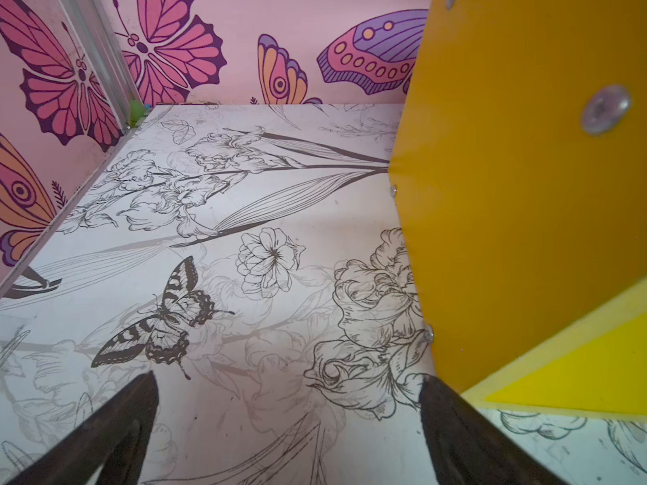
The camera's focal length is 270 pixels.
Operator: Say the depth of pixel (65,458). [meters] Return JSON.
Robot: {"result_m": 0.054}
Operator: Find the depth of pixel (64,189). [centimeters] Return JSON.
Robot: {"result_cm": 29.8}
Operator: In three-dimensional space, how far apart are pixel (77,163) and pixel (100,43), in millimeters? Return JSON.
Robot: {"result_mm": 155}
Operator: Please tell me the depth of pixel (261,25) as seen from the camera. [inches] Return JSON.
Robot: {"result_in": 13.5}
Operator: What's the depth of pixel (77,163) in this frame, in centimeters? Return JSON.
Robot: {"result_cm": 31.5}
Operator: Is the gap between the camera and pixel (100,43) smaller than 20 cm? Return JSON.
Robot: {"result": false}
